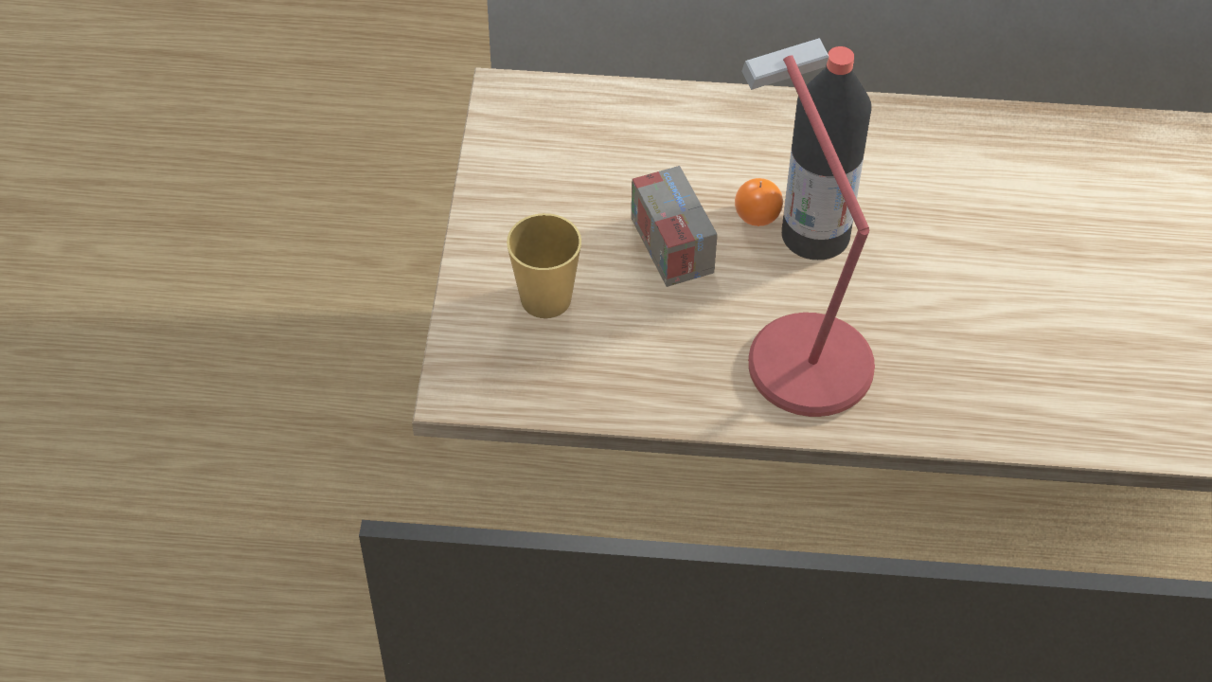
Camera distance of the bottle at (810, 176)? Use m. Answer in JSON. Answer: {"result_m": 2.27}
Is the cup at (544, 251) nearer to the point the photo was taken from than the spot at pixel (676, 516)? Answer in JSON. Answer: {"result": true}
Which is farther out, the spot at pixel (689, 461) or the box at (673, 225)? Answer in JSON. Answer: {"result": "spot at pixel (689, 461)"}
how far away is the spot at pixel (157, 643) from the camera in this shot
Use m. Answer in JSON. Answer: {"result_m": 2.96}
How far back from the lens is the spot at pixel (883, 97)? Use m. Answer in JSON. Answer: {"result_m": 2.56}
